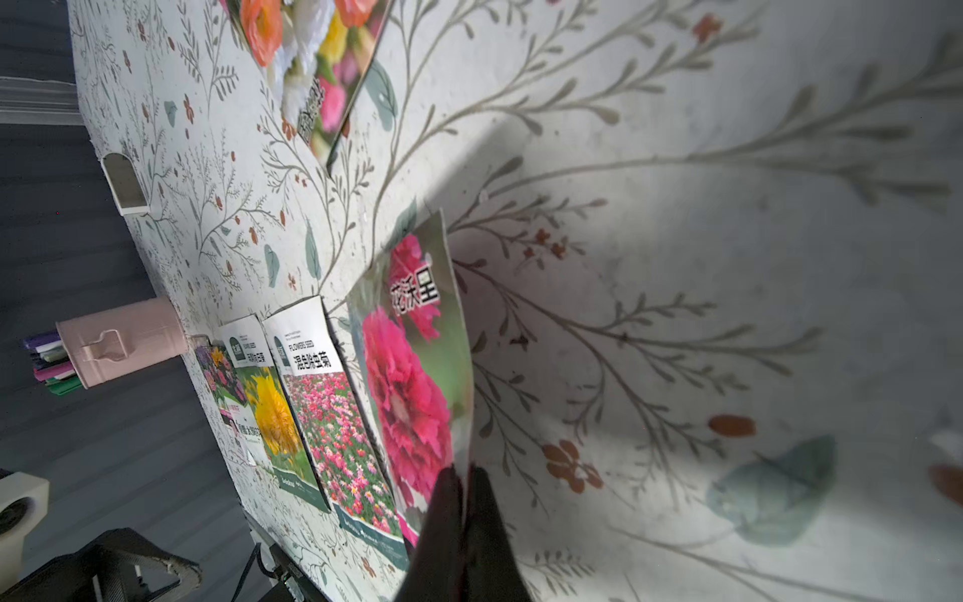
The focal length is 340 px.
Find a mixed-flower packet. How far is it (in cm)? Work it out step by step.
Position in the image: (326, 408)
Endpoints: (288, 308), (378, 549)
Apparent size = sqrt((378 - 288)**2 + (549 - 308)**2) = 257 px
Actual size ~ 16.7 cm
Depth = focal length * actual size / apparent size = 340 * 16.7 / 257 = 22.1 cm
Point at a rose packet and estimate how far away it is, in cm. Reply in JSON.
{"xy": [409, 333], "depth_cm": 10.9}
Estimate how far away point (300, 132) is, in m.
0.15
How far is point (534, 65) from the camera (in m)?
0.08
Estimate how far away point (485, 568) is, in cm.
6.1
